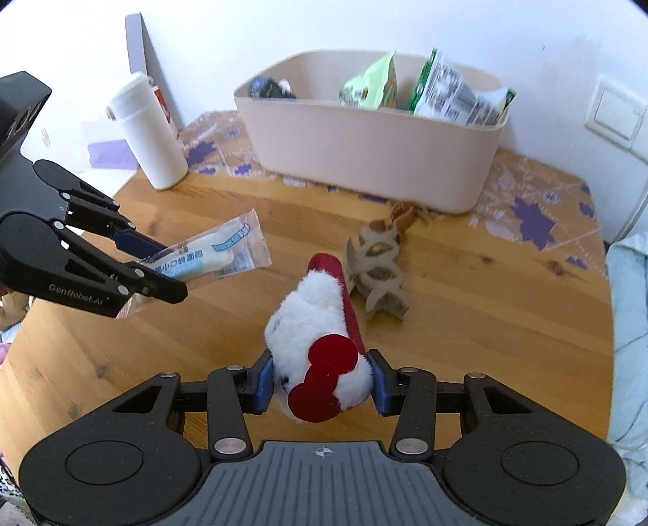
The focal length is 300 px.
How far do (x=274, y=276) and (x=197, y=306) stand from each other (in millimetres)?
80

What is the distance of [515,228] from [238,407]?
13.02 inches

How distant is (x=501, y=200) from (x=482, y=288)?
133 millimetres

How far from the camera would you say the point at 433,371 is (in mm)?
217

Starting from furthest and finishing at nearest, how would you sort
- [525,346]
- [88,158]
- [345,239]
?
[88,158]
[345,239]
[525,346]

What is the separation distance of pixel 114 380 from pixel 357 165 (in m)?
0.326

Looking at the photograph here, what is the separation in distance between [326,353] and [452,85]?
22.9 cm

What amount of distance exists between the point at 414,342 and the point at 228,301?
168 mm

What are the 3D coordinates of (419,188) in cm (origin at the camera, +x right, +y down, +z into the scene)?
(9.5, -7.5, 28.8)

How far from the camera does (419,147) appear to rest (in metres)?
0.247

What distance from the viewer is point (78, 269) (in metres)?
0.128

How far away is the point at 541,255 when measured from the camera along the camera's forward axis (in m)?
0.265

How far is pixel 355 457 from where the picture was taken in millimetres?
51

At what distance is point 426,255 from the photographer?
0.280m

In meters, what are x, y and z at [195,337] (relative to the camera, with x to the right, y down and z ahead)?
(-0.116, 0.067, 0.252)

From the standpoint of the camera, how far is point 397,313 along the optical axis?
24.4cm

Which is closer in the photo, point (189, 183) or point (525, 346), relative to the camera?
point (525, 346)

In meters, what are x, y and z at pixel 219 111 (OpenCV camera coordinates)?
(-0.206, -0.305, 0.530)

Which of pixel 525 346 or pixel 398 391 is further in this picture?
pixel 525 346

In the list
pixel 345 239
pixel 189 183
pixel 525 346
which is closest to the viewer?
pixel 525 346

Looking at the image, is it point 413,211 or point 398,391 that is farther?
point 413,211

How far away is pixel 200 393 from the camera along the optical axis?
0.266 feet

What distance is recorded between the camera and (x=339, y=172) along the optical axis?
316 millimetres
